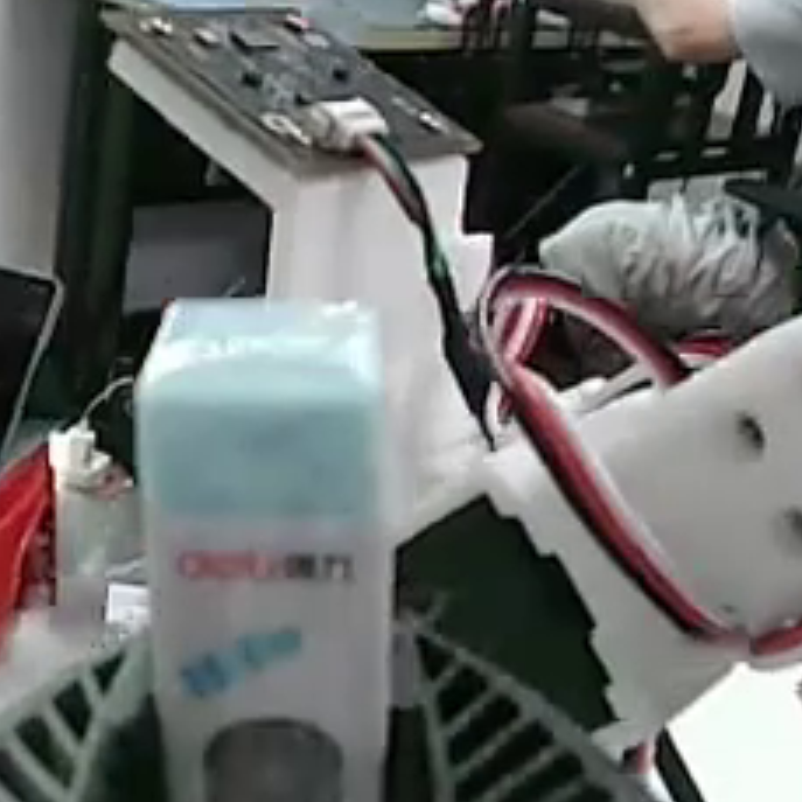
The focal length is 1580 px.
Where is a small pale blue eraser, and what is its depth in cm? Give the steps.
Pixel: (271, 674)
Opposite edges: (159, 705), (386, 705)
Apparent span = 386 - 159 = 227 px
Physical span ≈ 1.7 cm
Distance from the camera = focal length * physical span / apparent span = 1580 * 1.7 / 227 = 11.8 cm
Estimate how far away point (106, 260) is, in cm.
219.9
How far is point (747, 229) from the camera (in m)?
1.817
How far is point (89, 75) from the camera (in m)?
2.213
